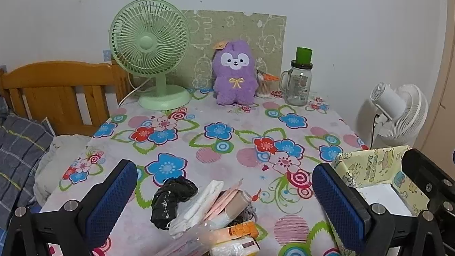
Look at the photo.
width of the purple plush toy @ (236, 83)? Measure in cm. 12.8 centimeters
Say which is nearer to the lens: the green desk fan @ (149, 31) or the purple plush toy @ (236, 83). the green desk fan
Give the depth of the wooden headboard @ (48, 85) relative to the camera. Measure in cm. 70.2 centimeters
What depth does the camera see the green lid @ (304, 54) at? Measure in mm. 611 millimeters
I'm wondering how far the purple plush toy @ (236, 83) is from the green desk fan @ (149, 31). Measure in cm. 30.0 centimeters
